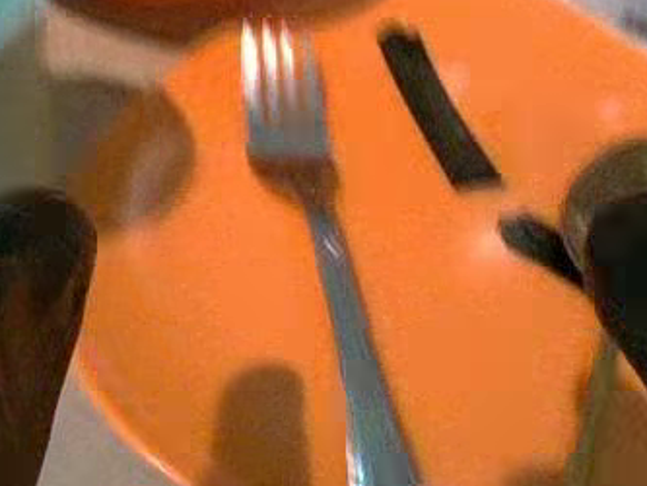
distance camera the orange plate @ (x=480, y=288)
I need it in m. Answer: around 0.213 meters
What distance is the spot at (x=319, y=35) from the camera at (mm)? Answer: around 270 millimeters
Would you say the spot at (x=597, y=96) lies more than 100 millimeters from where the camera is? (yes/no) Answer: yes
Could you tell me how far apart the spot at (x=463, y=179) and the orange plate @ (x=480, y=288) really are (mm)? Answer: around 40 millimeters
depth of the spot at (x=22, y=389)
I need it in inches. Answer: around 3.0 inches
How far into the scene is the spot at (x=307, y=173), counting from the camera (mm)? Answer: around 229 millimeters
